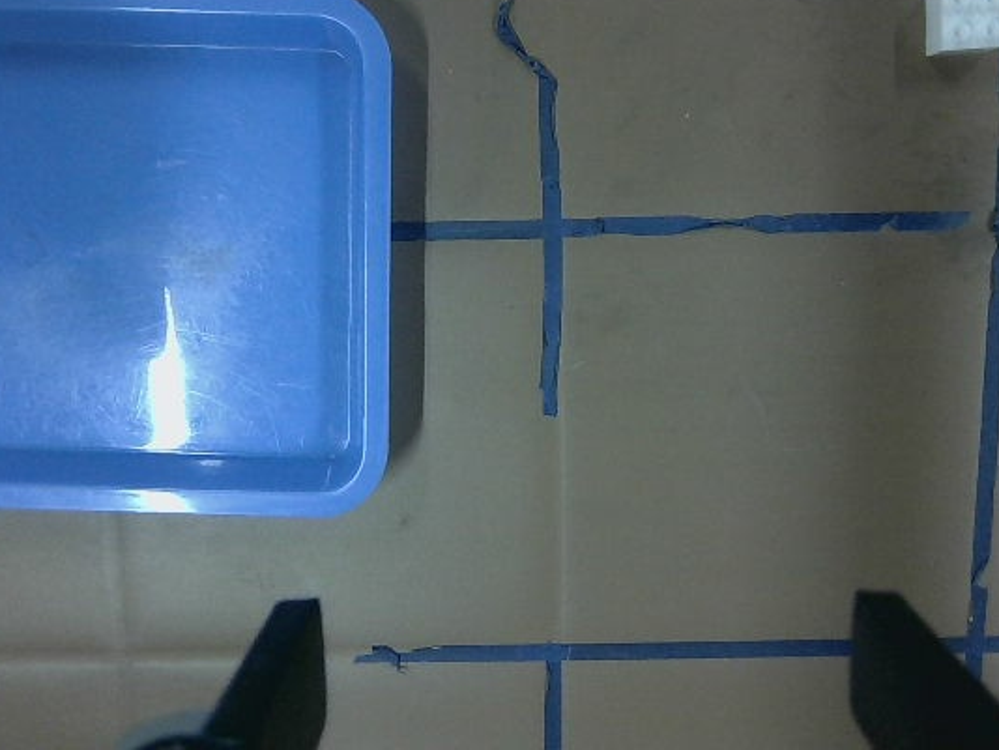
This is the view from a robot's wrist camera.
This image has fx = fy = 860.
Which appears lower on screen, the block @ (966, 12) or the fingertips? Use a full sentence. The fingertips are lower in the shot.
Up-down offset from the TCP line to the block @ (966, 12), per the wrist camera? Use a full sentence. To line the gripper up with the block @ (966, 12) in its own frame, it must move 17.5 cm up.
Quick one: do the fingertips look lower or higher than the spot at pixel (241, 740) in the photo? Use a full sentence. In the photo, the fingertips appear higher than the spot at pixel (241, 740).
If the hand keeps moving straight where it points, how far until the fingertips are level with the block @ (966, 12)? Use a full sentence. The fingertips would come level with the block @ (966, 12) after a forward move of 28.0 cm.
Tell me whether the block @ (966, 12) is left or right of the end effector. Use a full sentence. Measured against the claw, the block @ (966, 12) lies right.
